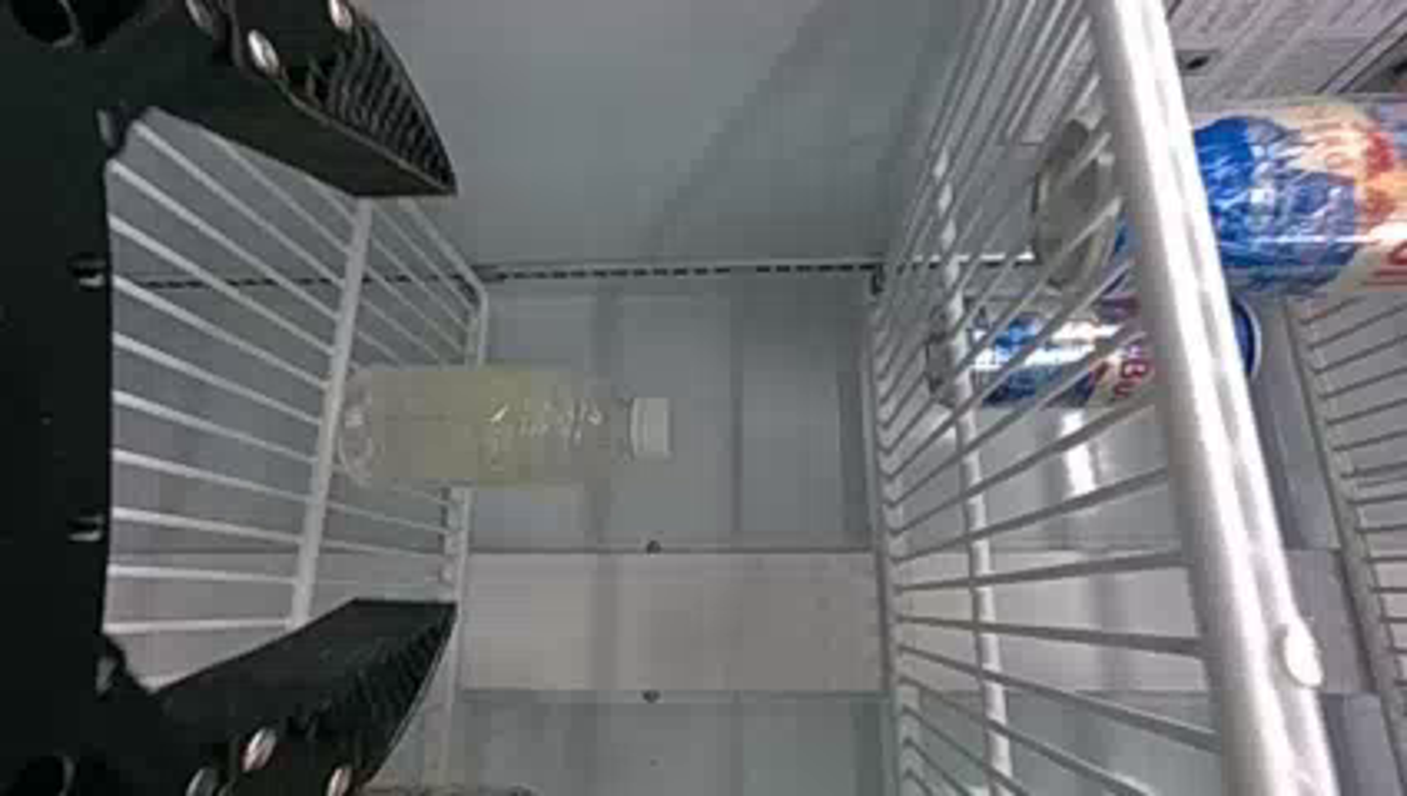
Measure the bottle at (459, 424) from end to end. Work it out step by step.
Real span ≈ 15.1 cm
Endpoints: (340, 424), (668, 424)
Apparent span = 668 − 340 = 328 px
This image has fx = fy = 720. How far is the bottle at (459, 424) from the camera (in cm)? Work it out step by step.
Distance from the camera = focal length × real span / apparent span = 720 × 15.1 / 328 = 33.1 cm
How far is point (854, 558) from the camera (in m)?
0.456
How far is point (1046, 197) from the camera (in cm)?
21.0
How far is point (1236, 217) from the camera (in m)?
0.180
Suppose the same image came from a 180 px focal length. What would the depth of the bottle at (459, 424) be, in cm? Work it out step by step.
Distance from the camera = focal length × real span / apparent span = 180 × 15.1 / 328 = 8.3 cm
